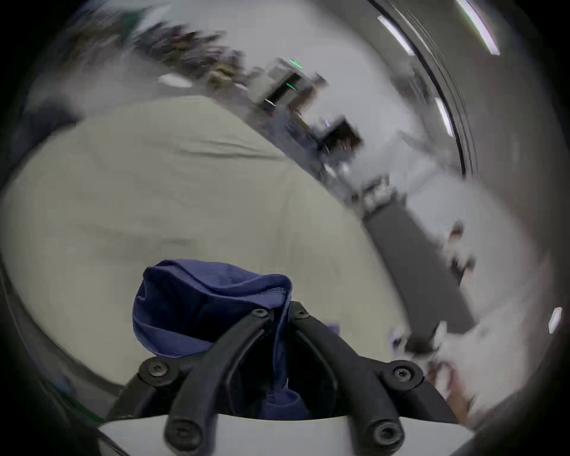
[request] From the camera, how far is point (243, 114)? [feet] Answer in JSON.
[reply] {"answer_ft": 11.6}
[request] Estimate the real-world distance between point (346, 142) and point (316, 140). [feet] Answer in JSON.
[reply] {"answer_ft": 5.4}
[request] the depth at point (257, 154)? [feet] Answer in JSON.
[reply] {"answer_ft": 3.0}
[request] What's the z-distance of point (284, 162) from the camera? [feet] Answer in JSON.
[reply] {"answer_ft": 3.8}
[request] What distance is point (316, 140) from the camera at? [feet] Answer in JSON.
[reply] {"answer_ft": 18.9}
